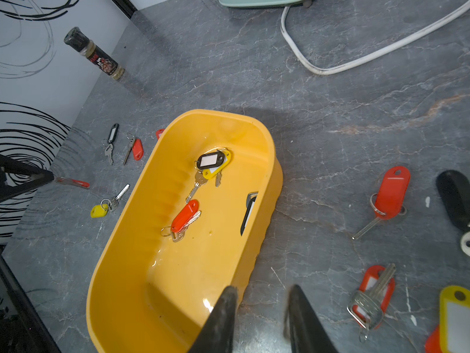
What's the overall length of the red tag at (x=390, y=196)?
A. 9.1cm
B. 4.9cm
B
